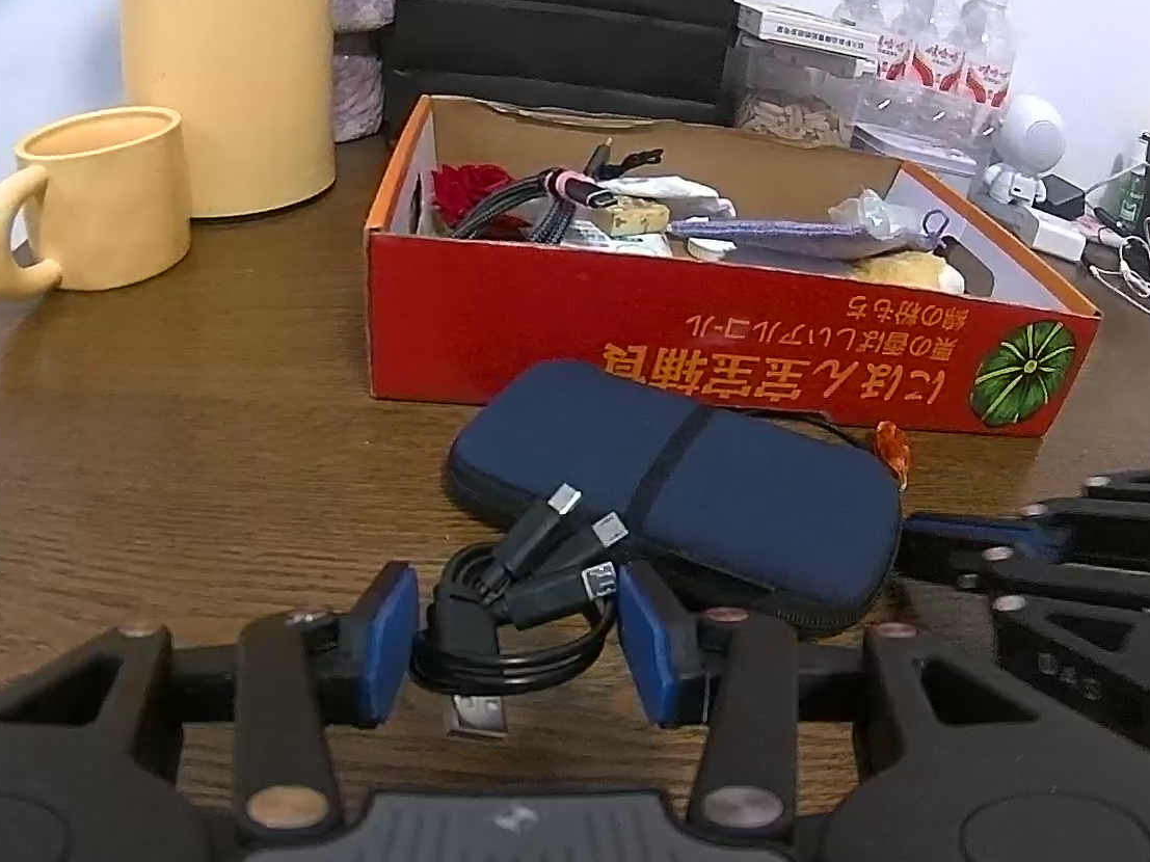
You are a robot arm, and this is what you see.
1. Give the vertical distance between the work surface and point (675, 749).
0 mm
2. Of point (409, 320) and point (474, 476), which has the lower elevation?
point (474, 476)
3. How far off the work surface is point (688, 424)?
39 mm
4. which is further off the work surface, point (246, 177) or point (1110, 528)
point (1110, 528)
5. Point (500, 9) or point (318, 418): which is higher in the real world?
point (500, 9)
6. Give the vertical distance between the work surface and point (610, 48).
98 mm
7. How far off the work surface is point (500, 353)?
28 mm
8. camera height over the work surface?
180 mm
